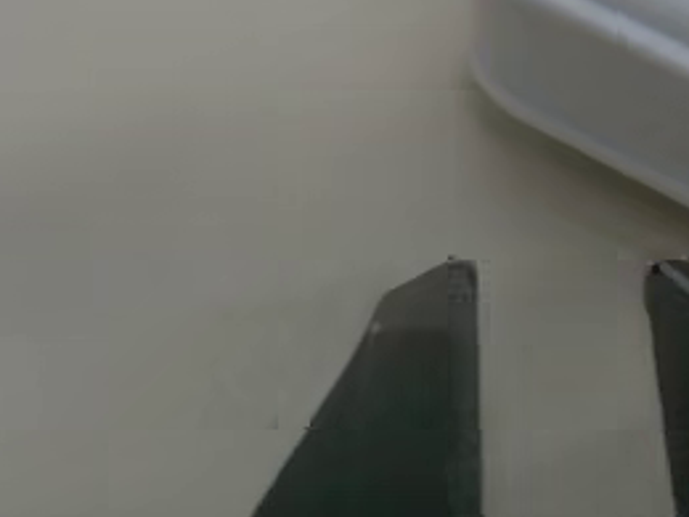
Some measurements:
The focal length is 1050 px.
Along the camera's viewing axis, pixel (353, 112) is 13 centimetres out.
The distance separating pixel (441, 491) and pixel (626, 46) is roughly 5 centimetres.
The vector from pixel (353, 112) to pixel (435, 412) has a length of 6 centimetres.
